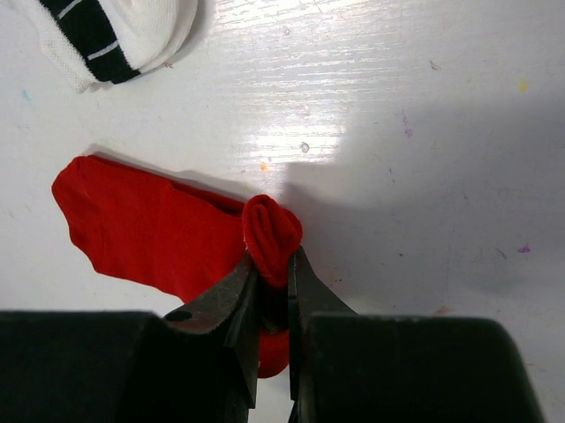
- straight-line distance point x=464, y=358 to point x=299, y=285 (metres): 0.067
- straight-line distance point x=120, y=46 to point x=456, y=210 (metres): 0.135
- straight-line distance point x=458, y=194 to point x=512, y=112 (metres): 0.029
- point x=512, y=112 or point x=456, y=210 farther away: point x=456, y=210
- point x=219, y=308 depth (metres): 0.080
- farther one between point x=120, y=46 and point x=464, y=358: point x=120, y=46
- point x=458, y=194 range from camera (metres): 0.114
- point x=299, y=285 depth from viewpoint (metres): 0.097
